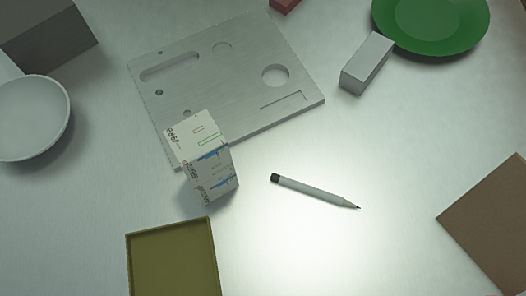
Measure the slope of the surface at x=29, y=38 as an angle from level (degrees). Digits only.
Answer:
90
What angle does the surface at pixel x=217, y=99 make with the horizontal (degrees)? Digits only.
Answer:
0
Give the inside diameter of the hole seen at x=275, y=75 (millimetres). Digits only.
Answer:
37
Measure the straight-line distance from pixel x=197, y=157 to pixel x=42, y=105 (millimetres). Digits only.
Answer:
294
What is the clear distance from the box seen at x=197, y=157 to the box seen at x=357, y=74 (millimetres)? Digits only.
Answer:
181
